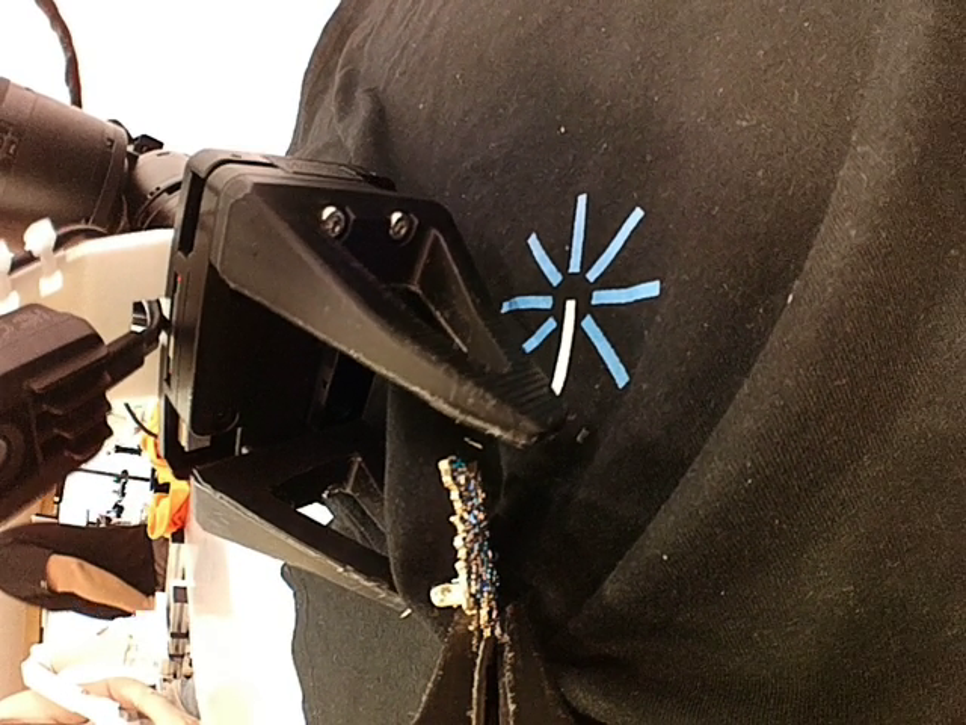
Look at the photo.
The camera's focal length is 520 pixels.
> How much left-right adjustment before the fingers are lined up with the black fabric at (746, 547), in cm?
Right by 4.0 cm.
